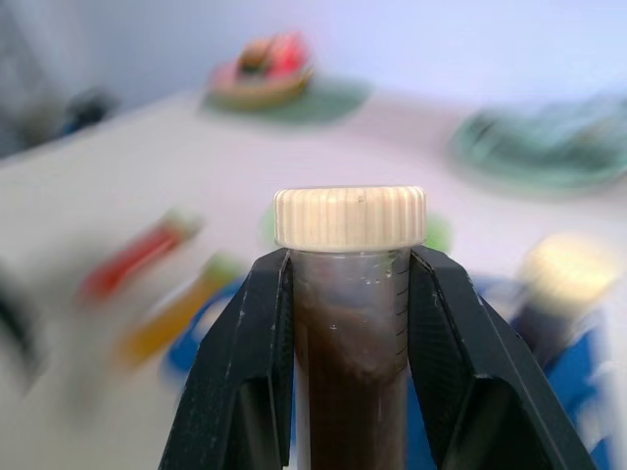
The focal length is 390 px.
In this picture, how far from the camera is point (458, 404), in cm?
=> 6.1 centimeters
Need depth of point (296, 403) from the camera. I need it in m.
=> 0.090 meters
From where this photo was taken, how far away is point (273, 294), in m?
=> 0.073 meters
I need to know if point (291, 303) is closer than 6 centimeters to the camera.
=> no
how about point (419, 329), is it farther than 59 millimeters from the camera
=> yes
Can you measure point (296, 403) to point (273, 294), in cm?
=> 3.3 centimeters
